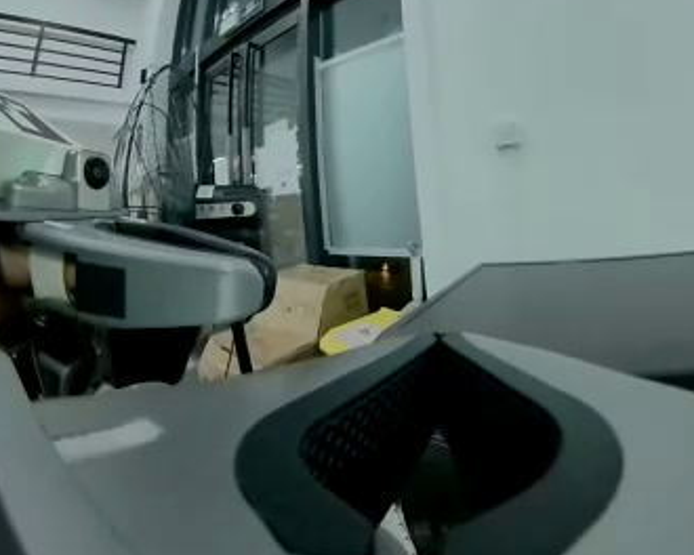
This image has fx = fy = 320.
* **depth offset the spot at pixel column 409, row 146 relative to the spot at pixel column 598, row 207 (metres):** 0.7
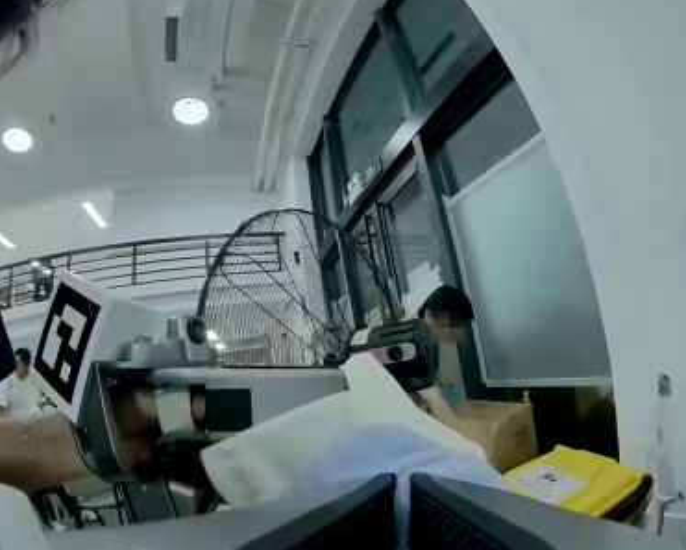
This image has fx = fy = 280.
* **depth offset the spot at pixel column 198, row 213 relative to the spot at pixel column 333, row 117 (metres):** 0.8
